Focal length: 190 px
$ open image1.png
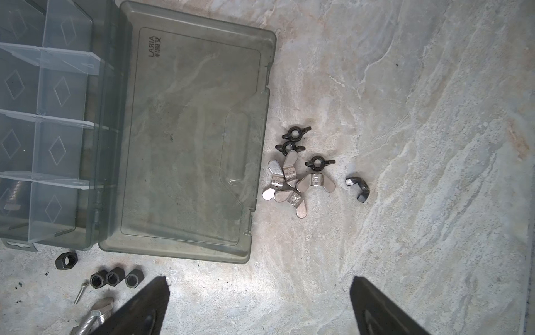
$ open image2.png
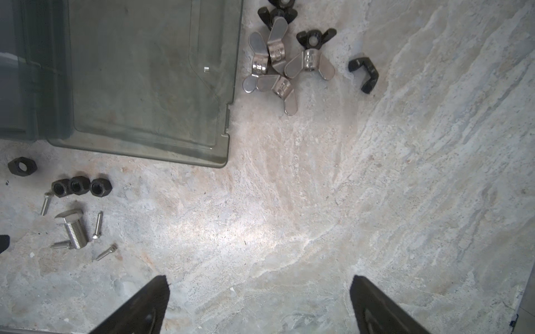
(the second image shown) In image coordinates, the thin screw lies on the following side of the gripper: left.
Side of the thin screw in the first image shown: left.
